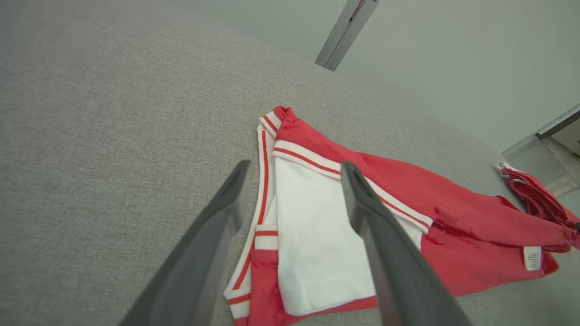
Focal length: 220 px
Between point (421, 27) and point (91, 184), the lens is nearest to point (91, 184).
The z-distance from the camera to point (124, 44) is 228 mm.
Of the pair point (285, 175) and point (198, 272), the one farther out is point (285, 175).
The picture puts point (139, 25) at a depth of 260 mm.
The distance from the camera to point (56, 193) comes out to 130 mm.
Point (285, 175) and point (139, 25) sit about 261 mm from each other.
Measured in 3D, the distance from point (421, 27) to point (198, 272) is 806 mm.
